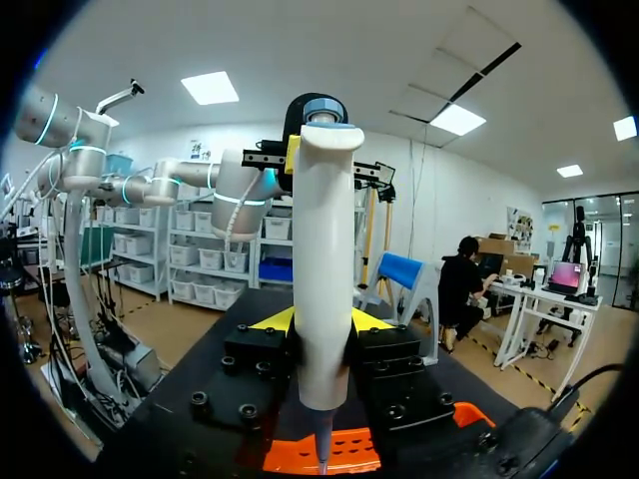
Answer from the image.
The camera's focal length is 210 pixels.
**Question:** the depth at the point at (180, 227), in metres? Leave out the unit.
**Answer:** 2.159

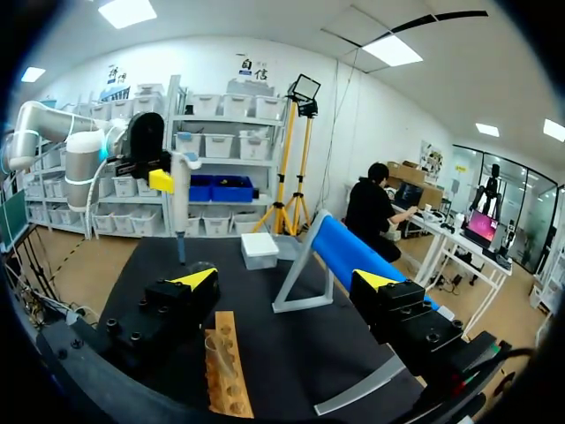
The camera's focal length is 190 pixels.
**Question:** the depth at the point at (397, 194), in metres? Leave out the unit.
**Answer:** 1.876

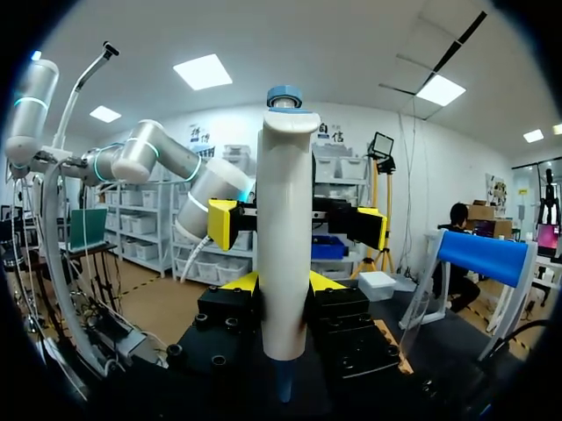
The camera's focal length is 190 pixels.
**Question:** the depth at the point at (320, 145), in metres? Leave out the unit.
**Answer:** 2.398

